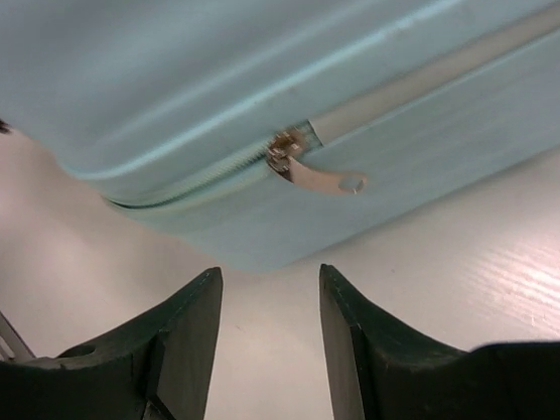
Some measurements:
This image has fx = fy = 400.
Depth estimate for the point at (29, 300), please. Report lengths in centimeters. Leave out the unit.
35.1
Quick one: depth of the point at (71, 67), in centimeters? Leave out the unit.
11.1
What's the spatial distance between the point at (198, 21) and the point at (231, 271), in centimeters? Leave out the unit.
19.4
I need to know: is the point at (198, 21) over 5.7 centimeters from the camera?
yes
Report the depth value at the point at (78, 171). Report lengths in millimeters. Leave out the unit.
148
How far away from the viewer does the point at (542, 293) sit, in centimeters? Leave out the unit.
20.3
